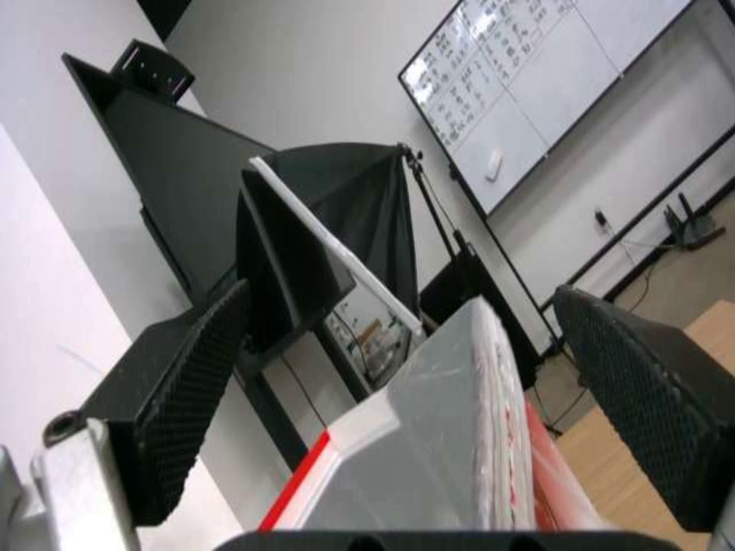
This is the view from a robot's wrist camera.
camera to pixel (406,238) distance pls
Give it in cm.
That's 124.7 cm.
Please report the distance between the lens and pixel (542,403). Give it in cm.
Maybe 232.5 cm.
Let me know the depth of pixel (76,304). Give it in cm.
Close to 79.5 cm.
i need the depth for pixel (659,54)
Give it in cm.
Somewhere near 239.1 cm.
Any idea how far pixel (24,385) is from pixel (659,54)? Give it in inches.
Approximately 132.1 in.
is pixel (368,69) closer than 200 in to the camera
yes
